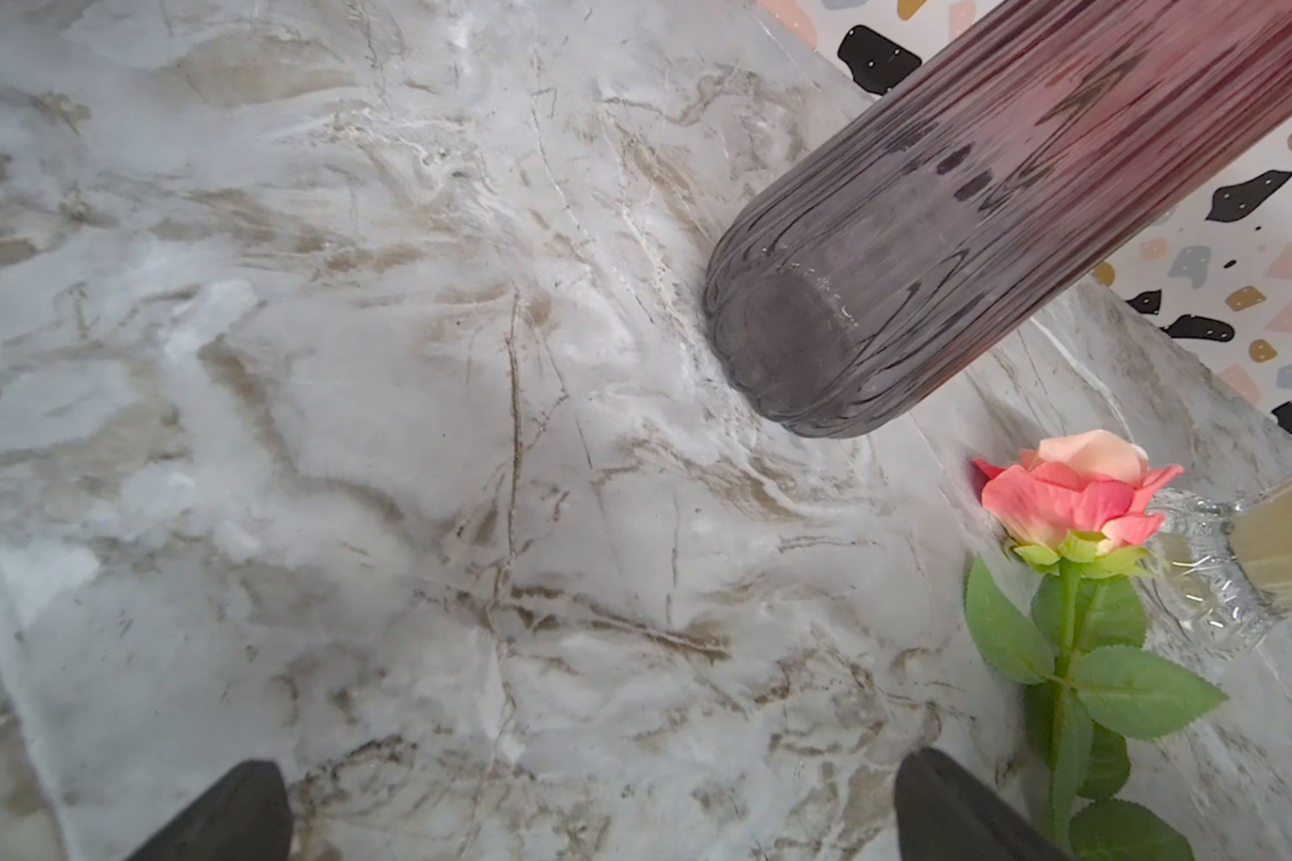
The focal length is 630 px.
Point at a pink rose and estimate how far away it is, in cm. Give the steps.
Position in the image: (1080, 487)
Opposite edges: (1073, 561), (1080, 435)
Size in pixels = √((1080 - 1073)² + (561 - 435)²) = 126 px
Physical size ≈ 5.3 cm
Distance from the camera = focal length × physical size / size in pixels = 630 × 5.3 / 126 = 26.5 cm
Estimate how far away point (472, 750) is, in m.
0.168
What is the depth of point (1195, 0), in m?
0.149
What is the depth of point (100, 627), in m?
0.144
